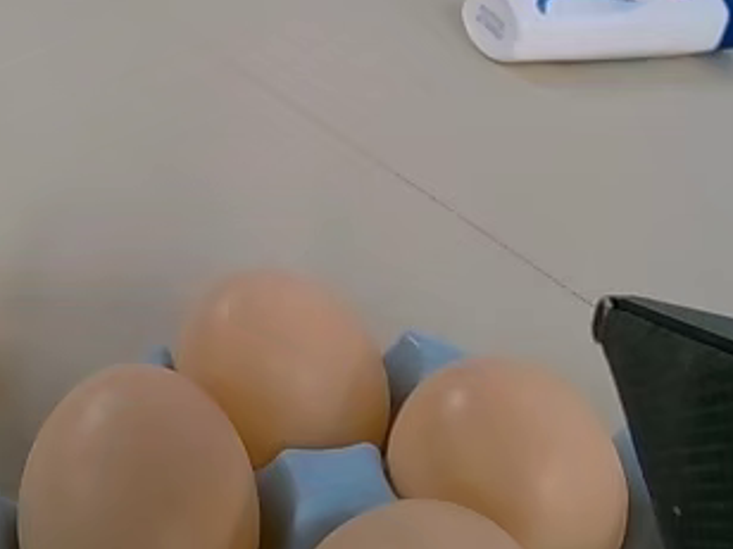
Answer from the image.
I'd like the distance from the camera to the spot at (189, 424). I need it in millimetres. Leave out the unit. 151
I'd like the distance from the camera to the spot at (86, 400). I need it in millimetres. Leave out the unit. 153
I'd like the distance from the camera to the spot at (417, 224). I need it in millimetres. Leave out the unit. 310
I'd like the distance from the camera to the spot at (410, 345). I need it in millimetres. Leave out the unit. 198
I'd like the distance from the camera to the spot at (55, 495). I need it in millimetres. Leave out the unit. 145
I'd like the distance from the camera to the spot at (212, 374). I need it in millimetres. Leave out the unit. 175
